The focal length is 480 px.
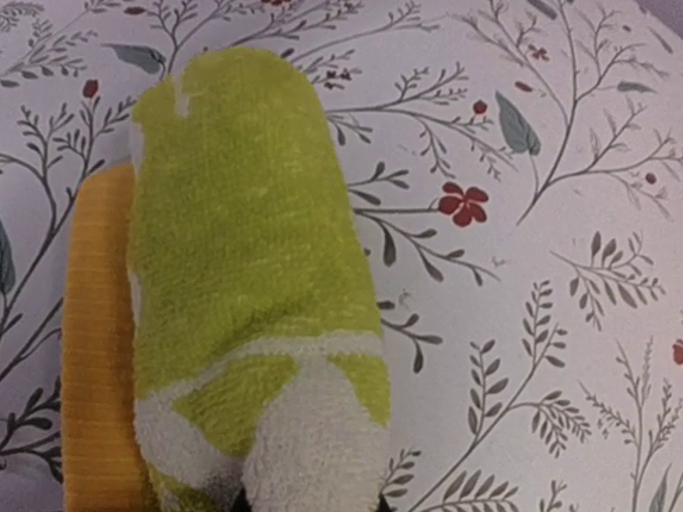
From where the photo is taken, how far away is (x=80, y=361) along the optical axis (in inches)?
3.61

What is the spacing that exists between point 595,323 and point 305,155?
0.12 m

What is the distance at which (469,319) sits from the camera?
0.459 feet

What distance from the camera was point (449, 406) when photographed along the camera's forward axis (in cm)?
12.7

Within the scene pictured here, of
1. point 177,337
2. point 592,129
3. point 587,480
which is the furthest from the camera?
point 592,129

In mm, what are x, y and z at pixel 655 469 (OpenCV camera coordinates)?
(108, 71, 127)

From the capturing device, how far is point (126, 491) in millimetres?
84

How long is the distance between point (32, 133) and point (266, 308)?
0.426ft

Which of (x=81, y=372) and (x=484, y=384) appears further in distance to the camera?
(x=484, y=384)

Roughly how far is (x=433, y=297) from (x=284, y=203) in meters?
0.07

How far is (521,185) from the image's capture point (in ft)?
0.54

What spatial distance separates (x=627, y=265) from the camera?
0.16 metres

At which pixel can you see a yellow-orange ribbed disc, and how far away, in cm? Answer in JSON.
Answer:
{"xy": [97, 400], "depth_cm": 9.0}

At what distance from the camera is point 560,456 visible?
0.411 feet

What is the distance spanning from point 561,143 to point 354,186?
9.4cm

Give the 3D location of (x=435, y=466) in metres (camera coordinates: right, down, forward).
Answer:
(0.026, 0.057, 0.120)

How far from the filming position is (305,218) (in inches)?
3.28

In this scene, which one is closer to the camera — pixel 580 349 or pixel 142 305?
pixel 142 305
